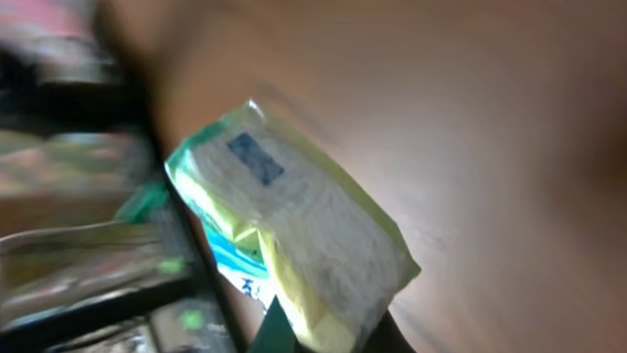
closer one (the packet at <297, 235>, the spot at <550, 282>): The packet at <297, 235>
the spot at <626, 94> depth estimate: 0.160 m
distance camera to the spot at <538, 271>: 0.189 m
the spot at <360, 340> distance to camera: 0.062 m
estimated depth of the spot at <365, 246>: 0.074 m
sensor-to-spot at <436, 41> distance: 0.211 m
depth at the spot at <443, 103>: 0.212 m
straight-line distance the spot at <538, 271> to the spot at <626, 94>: 0.096 m
